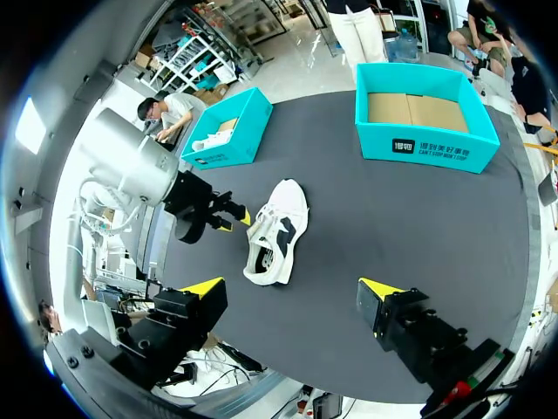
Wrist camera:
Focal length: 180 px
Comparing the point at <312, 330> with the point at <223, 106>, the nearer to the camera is the point at <312, 330>.
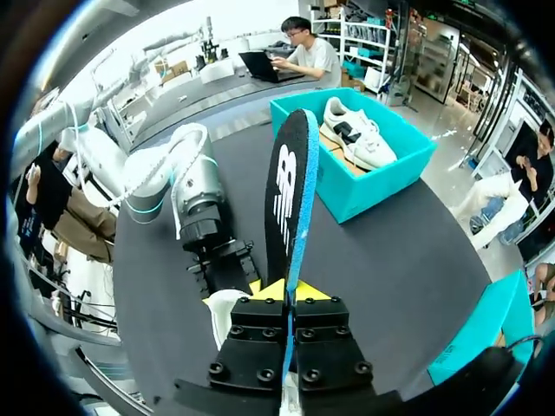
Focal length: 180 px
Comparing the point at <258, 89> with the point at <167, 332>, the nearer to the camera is the point at <167, 332>.
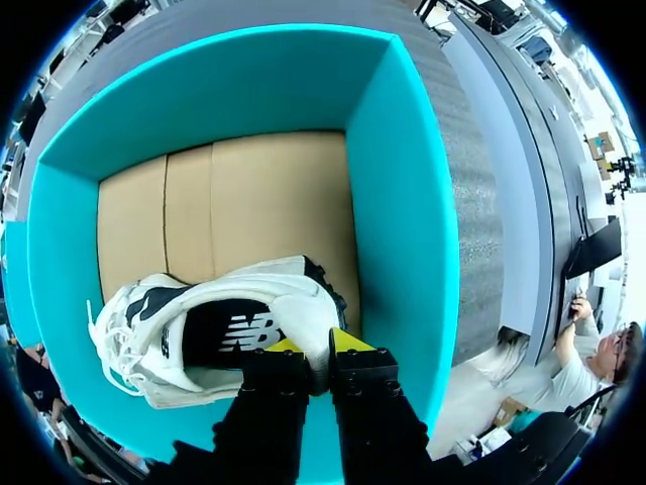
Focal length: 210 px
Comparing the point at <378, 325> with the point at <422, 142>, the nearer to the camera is the point at <422, 142>.
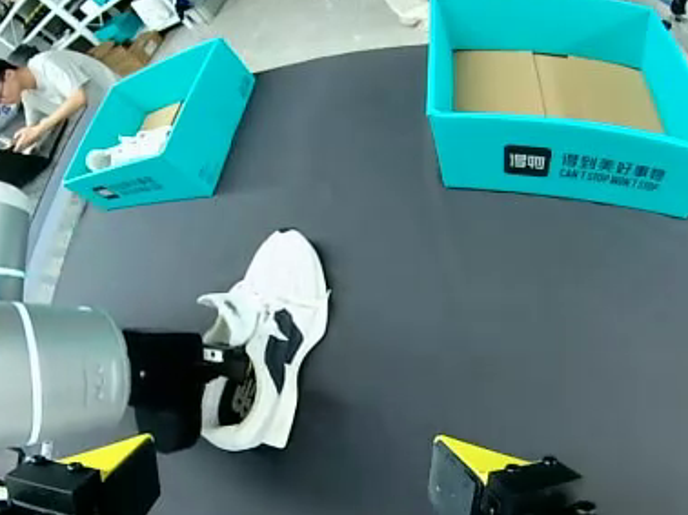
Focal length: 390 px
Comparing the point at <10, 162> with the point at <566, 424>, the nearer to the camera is the point at <566, 424>.
